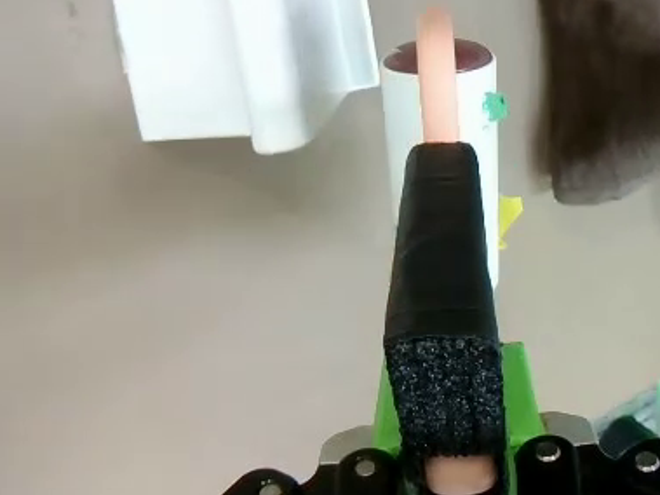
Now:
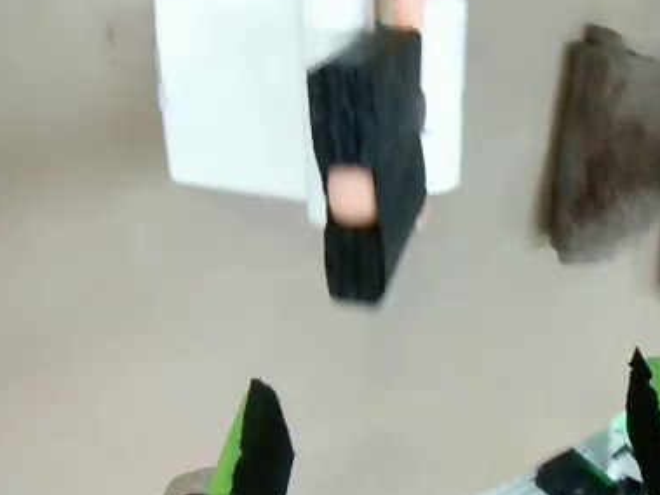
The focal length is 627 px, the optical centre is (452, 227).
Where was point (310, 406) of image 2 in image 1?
[315, 365]
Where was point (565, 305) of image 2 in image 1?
[582, 249]
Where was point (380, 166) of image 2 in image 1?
moved
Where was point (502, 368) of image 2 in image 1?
[521, 319]
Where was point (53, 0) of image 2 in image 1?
out of view
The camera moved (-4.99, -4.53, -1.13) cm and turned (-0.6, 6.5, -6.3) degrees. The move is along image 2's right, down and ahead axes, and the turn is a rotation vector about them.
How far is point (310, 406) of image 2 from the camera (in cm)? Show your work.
Same point in image 1: (315, 365)
Lens distortion: too large to triangulate
Estimated depth: about 40.1 cm
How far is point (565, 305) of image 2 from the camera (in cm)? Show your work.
Same point in image 1: (582, 249)
Lens distortion: small
With the camera's turn undone = (582, 249) rotated by (0.6, -6.5, 6.3) degrees = (507, 252)
Parallax in x = 507 - 565 = -58 px
Pixels from centre = 507 - 452 = 55 px
Depth = (focal length * move right - pixels from centre * move ahead) / parallax = (627 * (-4.99) - 55 * (-1.13)) / (-58) = (-3128.73 - (-62.15)) / (-58) = -3066.58 / (-58) = 52.9 cm
